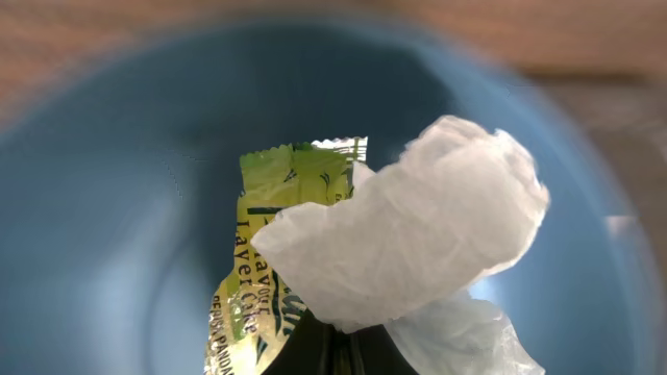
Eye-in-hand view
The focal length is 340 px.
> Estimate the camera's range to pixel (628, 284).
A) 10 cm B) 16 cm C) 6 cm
B
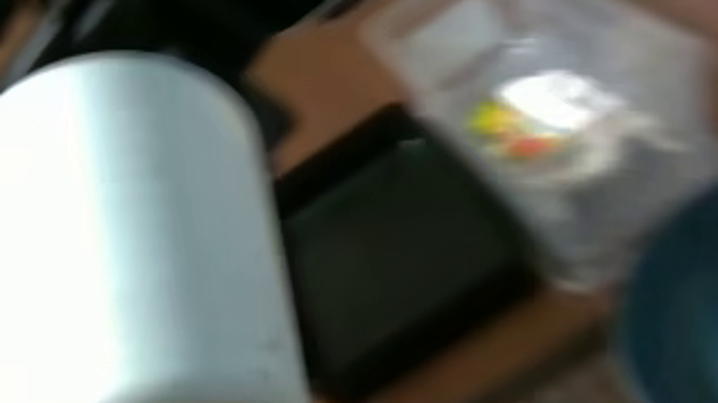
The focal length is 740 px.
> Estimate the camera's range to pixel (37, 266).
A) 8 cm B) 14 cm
B
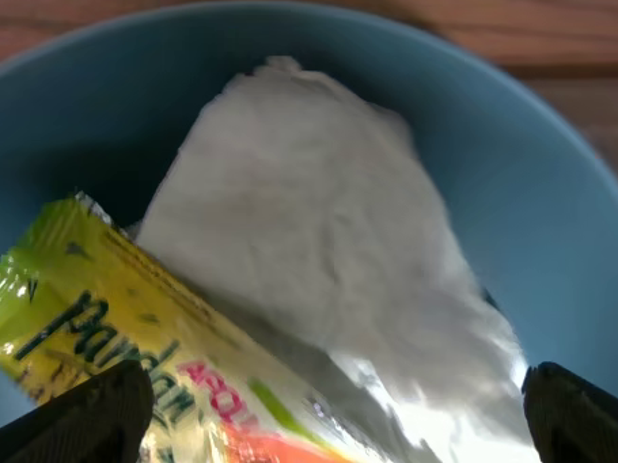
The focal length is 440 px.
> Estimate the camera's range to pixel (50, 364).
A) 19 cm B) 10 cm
B
